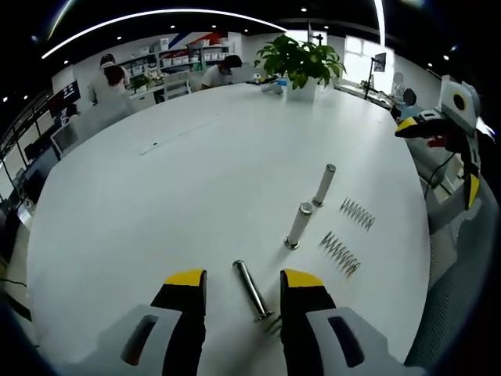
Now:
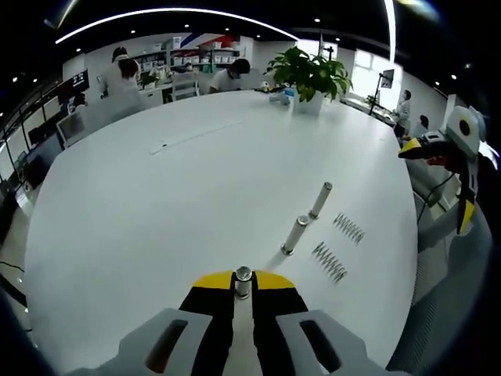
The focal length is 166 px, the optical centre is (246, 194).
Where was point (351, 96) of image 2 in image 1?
[344, 83]
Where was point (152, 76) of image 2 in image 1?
[145, 79]
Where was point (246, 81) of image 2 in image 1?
[238, 74]
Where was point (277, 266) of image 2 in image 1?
[282, 262]
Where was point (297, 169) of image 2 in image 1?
[296, 155]
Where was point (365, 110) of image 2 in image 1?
[360, 95]
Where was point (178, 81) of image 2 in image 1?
[170, 81]
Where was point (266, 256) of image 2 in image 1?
[268, 251]
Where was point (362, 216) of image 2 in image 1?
[370, 200]
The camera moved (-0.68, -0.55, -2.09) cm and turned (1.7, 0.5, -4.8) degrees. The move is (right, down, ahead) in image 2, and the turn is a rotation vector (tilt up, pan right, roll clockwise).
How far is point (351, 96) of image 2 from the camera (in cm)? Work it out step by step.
In image 1: (344, 83)
Lens distortion: too large to triangulate
Depth by eye ≈ 362.5 cm
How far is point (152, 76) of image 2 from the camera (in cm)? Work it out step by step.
In image 1: (145, 79)
Lens distortion: too large to triangulate
Depth by eye ≈ 222.6 cm
